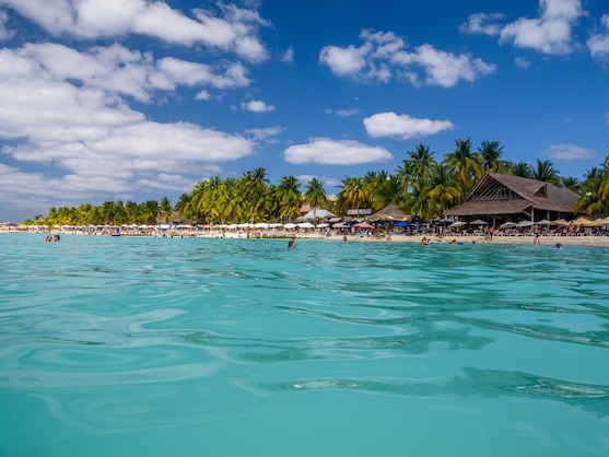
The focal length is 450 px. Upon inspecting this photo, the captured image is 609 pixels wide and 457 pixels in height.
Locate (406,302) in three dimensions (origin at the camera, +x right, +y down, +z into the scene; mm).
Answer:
(1929, 1399, 8437)

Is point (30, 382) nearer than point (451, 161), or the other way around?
point (30, 382)

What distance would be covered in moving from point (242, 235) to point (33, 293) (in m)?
48.9

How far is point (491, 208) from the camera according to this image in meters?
43.0

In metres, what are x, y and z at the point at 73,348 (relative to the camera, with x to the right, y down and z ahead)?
(-2.69, 1.40, 5.29)

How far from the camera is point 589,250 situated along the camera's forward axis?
25.3m

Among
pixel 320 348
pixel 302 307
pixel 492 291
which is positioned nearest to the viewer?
pixel 320 348

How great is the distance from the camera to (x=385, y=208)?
56.9 m

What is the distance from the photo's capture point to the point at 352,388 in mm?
3942

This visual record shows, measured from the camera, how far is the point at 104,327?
6.37m

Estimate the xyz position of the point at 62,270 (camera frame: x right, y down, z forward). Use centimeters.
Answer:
(-774, 135, 1454)

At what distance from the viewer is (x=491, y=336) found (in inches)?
228

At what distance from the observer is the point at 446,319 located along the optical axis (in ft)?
22.2

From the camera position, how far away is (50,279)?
479 inches

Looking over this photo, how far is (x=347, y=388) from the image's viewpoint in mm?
3951

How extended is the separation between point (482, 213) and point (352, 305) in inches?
1513

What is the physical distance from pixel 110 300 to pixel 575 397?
7774mm

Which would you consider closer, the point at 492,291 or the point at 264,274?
the point at 492,291

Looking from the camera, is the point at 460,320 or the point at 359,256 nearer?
the point at 460,320

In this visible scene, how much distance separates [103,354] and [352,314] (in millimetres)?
3742

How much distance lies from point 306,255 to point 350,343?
58.9ft

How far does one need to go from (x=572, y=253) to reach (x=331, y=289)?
19.3 metres

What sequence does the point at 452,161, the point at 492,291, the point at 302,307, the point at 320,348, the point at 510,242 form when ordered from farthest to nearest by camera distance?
1. the point at 452,161
2. the point at 510,242
3. the point at 492,291
4. the point at 302,307
5. the point at 320,348
